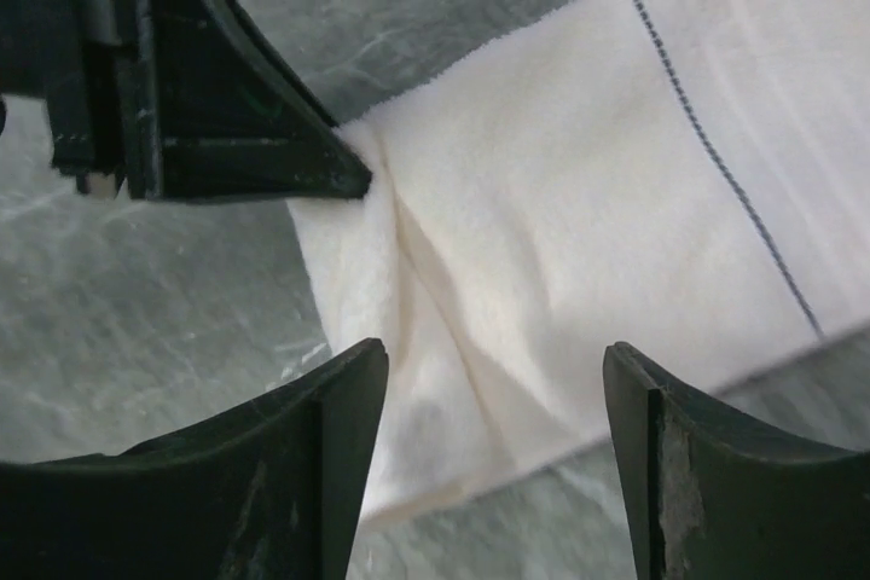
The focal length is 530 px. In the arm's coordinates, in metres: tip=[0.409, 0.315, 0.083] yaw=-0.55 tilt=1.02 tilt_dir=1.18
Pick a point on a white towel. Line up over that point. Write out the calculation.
White towel: pixel (695, 178)
Going straight down, the gripper lands at: (537, 353)
Offset right in the image ~ 0.061 m
Offset up in the image ~ 0.062 m
Image right, in the arm's axes = (cos(yaw), sin(yaw)) = (cos(-0.55), sin(-0.55)) = (0.853, -0.523)
Image up, in the arm's axes = (-sin(yaw), cos(yaw)) = (0.523, 0.853)
Move = offset right * image right + offset up * image up = 0.061 * (0.853, -0.523) + 0.062 * (0.523, 0.853) = (0.084, 0.021) m
Target = tip + move = (0.409, 0.315) + (0.084, 0.021) = (0.493, 0.336) m
Length of the move = sqrt(0.084**2 + 0.021**2) = 0.087 m
Lined up before the move (within 0.02 m)? 0.087 >= 0.02, so no
